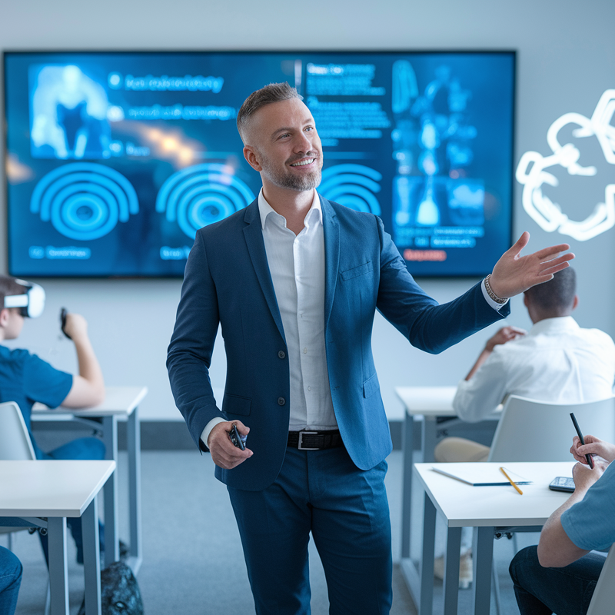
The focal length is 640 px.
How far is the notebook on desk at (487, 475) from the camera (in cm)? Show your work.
Edge pixels: (430, 469), (531, 481)
Actual size ≈ 28.9 cm
Apparent size = √((531 - 430)² + (481 - 469)²) = 102 px
Distance = focal length × actual size / apparent size = 640 × 28.9 / 102 = 181.3 cm
